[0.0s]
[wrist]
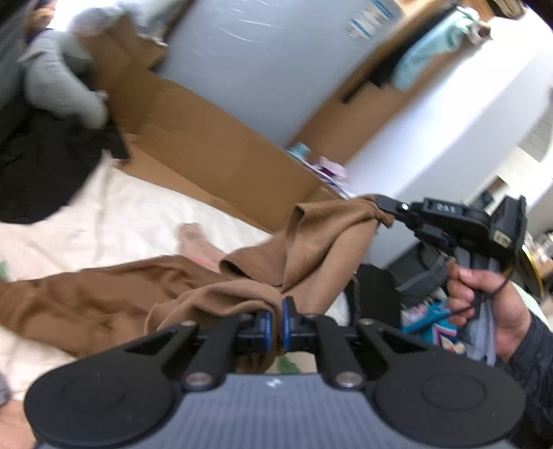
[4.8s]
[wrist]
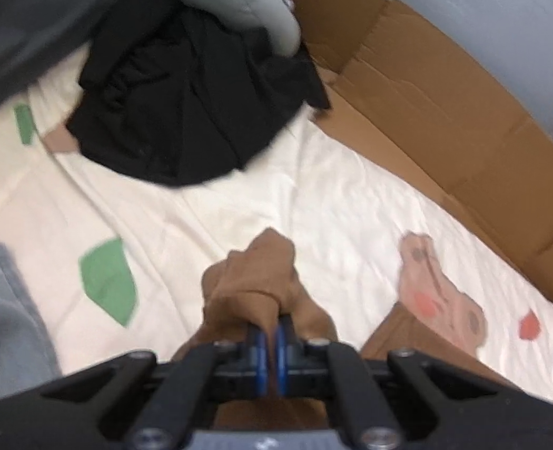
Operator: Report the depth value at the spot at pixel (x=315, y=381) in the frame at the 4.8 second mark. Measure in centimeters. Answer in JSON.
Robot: {"answer_cm": 9.8}
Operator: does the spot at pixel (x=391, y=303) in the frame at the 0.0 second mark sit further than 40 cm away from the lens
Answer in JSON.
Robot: {"answer": true}
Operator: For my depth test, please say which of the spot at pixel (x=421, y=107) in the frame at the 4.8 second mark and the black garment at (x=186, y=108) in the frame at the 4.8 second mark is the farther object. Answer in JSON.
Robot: {"answer": "spot at pixel (x=421, y=107) in the frame at the 4.8 second mark"}
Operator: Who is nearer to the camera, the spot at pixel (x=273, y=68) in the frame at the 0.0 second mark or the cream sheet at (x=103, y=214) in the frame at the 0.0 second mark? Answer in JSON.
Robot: {"answer": "cream sheet at (x=103, y=214) in the frame at the 0.0 second mark"}
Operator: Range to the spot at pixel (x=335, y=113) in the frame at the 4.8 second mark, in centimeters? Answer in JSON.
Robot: {"answer_cm": 65.5}
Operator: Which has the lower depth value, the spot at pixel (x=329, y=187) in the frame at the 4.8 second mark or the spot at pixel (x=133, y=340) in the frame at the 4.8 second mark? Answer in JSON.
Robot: {"answer": "spot at pixel (x=133, y=340) in the frame at the 4.8 second mark"}
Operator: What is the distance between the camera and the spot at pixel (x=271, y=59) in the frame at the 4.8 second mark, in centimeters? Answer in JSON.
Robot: {"answer_cm": 45.3}
